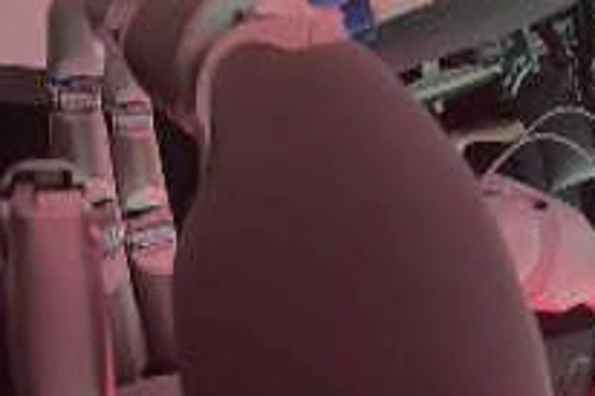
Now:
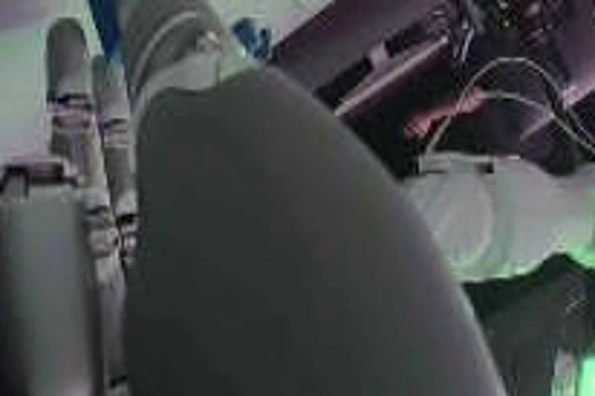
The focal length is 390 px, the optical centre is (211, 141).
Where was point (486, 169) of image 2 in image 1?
[539, 204]
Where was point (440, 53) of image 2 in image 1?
[490, 80]
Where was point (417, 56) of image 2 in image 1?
[466, 77]
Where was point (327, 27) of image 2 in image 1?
[417, 24]
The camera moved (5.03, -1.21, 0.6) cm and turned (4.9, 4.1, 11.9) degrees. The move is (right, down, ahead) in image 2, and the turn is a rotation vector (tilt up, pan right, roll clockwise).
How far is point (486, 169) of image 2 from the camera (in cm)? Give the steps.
Same point in image 1: (539, 204)
Lens distortion: too large to triangulate
Estimated depth ~ 35.6 cm
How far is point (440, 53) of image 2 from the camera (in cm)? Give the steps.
Same point in image 1: (490, 80)
Lens distortion: too large to triangulate
Estimated depth ~ 158.6 cm
